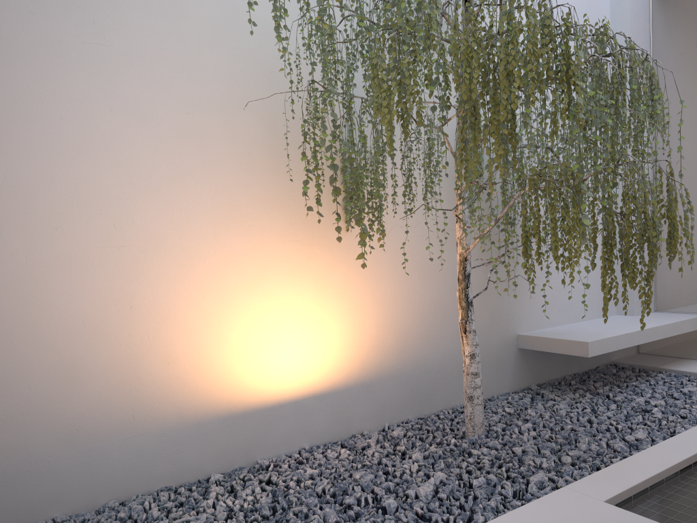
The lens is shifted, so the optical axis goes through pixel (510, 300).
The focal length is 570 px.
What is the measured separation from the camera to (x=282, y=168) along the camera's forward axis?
304cm

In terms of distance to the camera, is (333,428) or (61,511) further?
(333,428)

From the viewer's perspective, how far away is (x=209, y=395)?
9.35ft

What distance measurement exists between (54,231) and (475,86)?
1.90 metres

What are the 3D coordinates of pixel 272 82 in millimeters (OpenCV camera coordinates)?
(-1258, -1134, 2985)

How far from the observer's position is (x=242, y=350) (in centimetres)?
294

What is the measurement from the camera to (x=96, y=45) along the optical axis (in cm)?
249

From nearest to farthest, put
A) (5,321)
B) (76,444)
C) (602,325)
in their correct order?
(5,321) < (76,444) < (602,325)

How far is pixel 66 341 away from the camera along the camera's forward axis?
2.46m

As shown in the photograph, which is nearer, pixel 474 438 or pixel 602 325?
pixel 474 438

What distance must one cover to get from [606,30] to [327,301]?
2.03 metres

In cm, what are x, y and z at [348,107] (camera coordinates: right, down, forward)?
(-82, -96, 284)

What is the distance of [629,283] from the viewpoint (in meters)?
2.67

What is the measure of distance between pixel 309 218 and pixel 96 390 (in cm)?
126

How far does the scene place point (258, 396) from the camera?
3004 mm

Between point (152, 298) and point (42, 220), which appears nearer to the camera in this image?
point (42, 220)

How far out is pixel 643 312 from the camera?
269 centimetres

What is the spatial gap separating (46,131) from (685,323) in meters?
4.00

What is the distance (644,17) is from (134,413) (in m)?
4.52

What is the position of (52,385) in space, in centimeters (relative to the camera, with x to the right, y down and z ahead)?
(-194, 36, 244)

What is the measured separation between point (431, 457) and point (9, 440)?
1777 mm

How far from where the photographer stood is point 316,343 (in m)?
3.20

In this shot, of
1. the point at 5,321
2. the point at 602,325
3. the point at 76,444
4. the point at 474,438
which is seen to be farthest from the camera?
the point at 602,325
